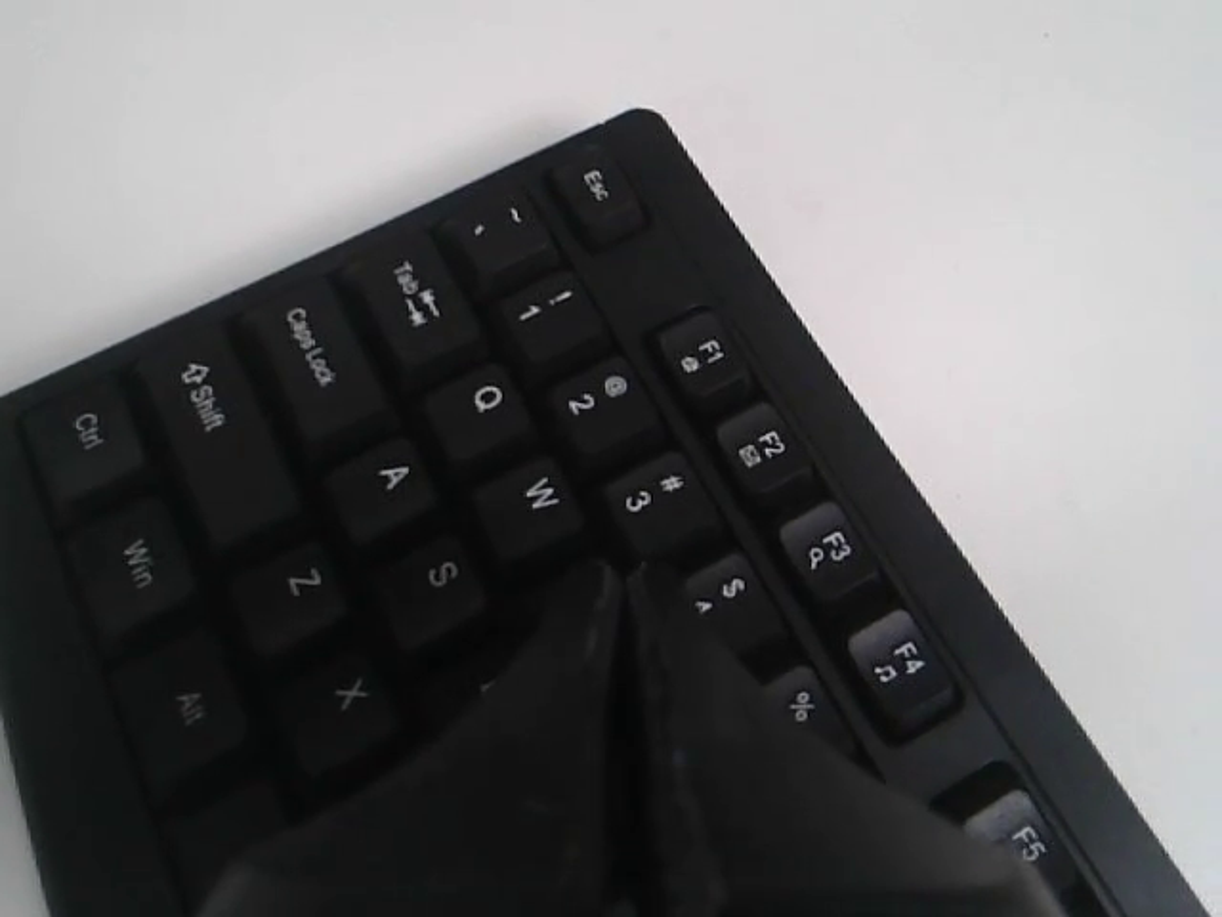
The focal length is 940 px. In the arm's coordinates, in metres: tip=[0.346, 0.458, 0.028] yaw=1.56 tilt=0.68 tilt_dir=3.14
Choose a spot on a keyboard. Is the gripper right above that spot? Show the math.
Keyboard: at (380, 392)
Spot straight below the gripper: (613, 699)
Gap right in the image ≈ -0.041 m
Gap up in the image ≈ 0.048 m
Image right, in the arm's axes = (cos(yaw), sin(yaw)) = (cos(1.56), sin(1.56)) = (0.011, 1.000)
Image up, in the arm's axes = (-sin(yaw), cos(yaw)) = (-1.000, 0.011)
Move = gap right × image right + gap up × image up = -0.041 × (0.011, 1.000) + 0.048 × (-1.000, 0.011) = (-0.048, -0.040) m
New position = tip + move = (0.346, 0.458) + (-0.048, -0.040) = (0.298, 0.418) m
Distance to move = √((-0.048)² + (-0.040)²) = 0.062 m
Lined up (within 0.02 m)? 0.062 ≥ 0.02, so no
